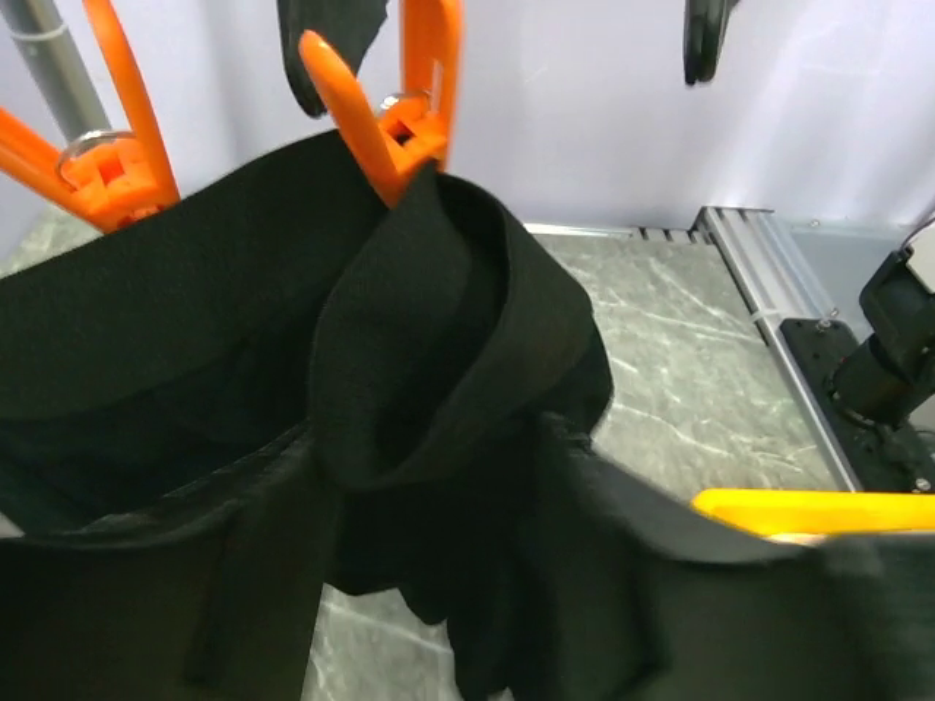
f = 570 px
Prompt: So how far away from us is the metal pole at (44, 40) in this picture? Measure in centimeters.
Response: 26 cm.

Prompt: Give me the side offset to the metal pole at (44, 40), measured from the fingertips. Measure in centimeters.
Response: 19 cm left.

